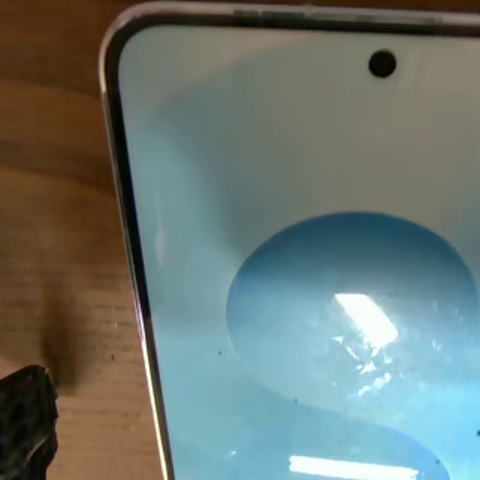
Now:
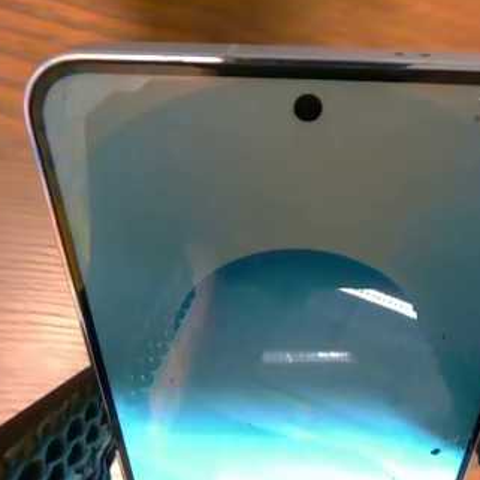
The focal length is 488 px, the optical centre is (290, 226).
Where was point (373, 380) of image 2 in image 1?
moved
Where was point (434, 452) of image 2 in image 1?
moved
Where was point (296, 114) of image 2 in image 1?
moved
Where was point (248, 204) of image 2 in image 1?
moved
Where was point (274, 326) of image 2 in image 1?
moved
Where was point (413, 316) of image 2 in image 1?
moved
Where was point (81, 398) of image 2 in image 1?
on the gripper
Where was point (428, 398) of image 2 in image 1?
moved
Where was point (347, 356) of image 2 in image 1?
moved
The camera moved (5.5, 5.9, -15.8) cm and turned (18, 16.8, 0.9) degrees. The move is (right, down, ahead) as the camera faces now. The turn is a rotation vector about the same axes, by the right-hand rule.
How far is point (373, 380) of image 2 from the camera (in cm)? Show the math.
In image 1: it moved, so can't triangulate
Depth by eye ≈ 8.3 cm
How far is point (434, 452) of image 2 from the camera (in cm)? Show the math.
In image 1: it moved, so can't triangulate
Depth by eye ≈ 9.3 cm
